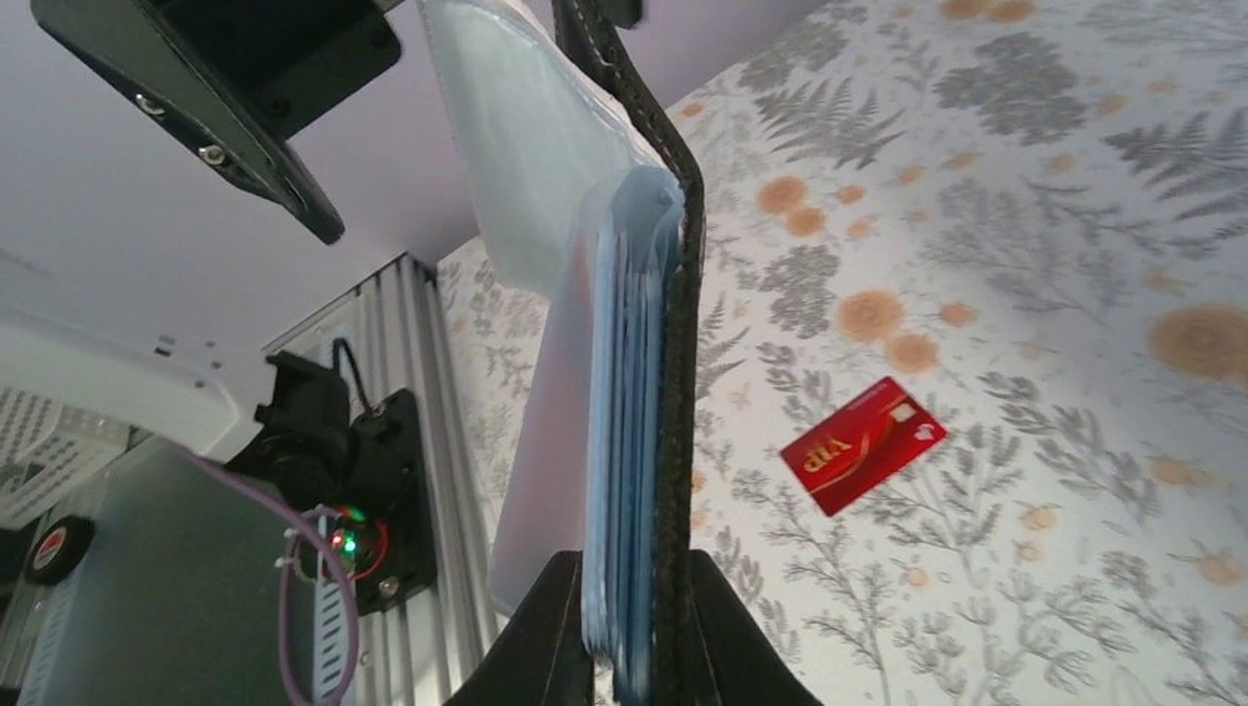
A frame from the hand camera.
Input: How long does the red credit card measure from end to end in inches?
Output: 3 inches
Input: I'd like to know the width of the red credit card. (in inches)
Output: 2 inches
